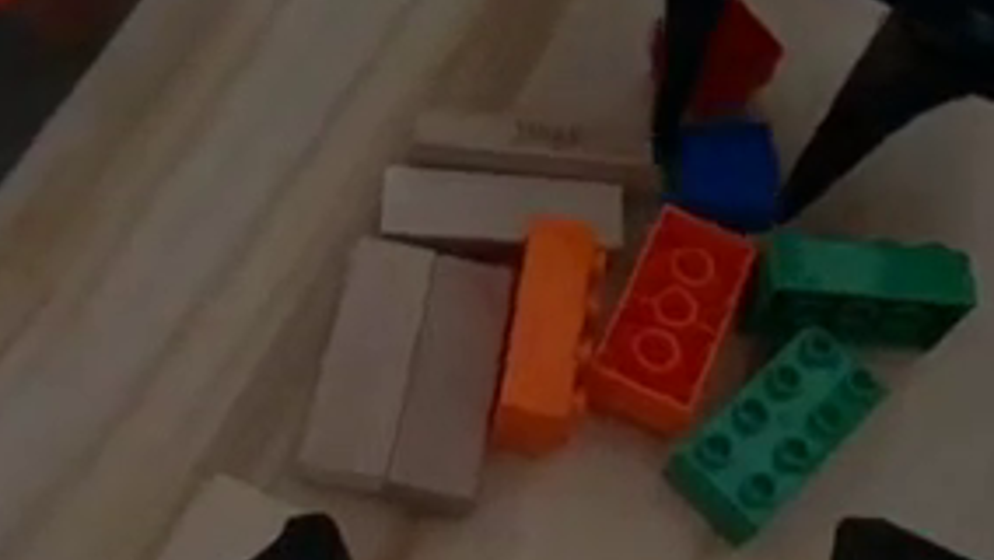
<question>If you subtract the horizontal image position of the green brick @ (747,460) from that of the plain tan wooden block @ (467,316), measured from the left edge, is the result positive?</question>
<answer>no</answer>
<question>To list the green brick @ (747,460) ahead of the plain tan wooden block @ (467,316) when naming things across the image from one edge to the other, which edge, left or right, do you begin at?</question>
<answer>right</answer>
